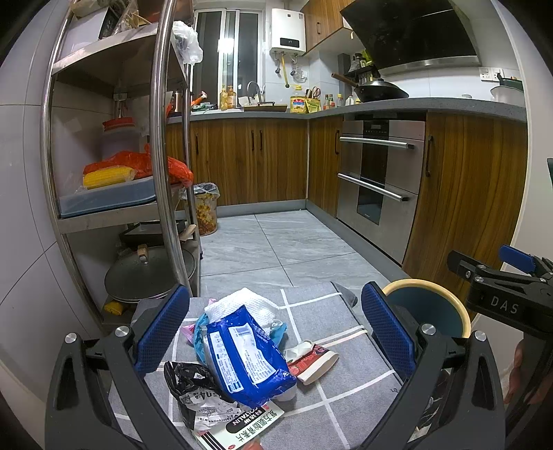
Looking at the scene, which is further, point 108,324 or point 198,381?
point 108,324

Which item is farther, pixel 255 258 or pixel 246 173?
pixel 246 173

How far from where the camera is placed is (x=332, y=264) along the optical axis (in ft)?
3.390

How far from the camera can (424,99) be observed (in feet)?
1.649

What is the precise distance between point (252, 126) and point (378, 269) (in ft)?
4.060

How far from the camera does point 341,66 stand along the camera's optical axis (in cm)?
157.3

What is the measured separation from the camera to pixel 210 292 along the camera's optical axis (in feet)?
2.750

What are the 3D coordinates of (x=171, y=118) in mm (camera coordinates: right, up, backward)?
(-715, 754, -1215)

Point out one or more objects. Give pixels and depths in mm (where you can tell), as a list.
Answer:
- grey mat (349, 408)
- blue pack (247, 356): 261 mm

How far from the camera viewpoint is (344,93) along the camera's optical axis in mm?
1663

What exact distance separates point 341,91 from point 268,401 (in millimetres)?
2224

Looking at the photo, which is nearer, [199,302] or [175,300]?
[175,300]

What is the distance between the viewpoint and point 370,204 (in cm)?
97.1

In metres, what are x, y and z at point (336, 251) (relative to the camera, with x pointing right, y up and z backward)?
(0.350, -0.133, -1.162)

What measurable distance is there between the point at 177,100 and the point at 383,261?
1756 millimetres

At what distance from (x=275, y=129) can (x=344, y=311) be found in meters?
1.377

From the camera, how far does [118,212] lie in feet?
1.246

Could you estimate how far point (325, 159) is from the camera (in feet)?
4.433
